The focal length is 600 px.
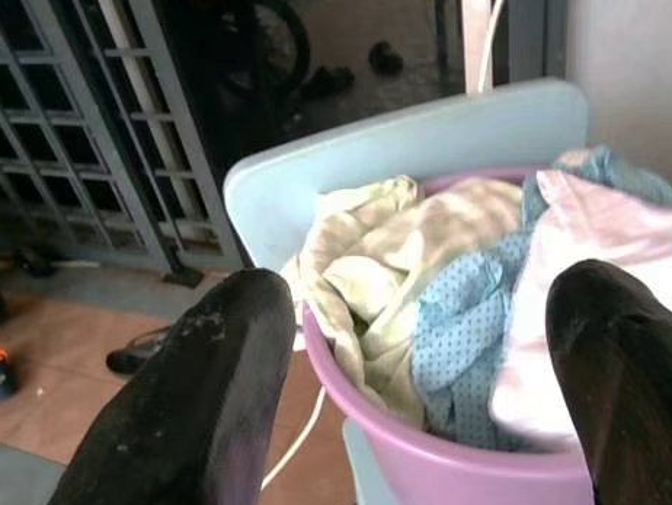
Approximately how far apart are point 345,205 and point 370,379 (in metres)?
0.177

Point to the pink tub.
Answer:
(498,499)

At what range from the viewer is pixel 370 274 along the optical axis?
42.8 cm

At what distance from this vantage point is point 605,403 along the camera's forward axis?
0.253ft

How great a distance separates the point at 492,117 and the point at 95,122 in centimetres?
95.9

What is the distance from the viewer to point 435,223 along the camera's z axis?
456 millimetres

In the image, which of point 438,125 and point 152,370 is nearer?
point 152,370

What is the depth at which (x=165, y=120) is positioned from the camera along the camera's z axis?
4.096 feet

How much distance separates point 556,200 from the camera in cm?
41.3

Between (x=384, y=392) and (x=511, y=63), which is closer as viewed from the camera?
(x=384, y=392)

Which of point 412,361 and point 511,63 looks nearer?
point 412,361

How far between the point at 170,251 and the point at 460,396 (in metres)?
1.188

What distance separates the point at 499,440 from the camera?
1.220ft

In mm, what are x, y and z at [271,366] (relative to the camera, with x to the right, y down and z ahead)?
(-9, 17, 89)

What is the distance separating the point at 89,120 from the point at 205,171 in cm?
25.0

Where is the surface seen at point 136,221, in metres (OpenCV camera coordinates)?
(-0.460, -0.070, 1.414)

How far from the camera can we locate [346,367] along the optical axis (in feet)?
1.293

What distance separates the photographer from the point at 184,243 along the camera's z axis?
4.820 ft
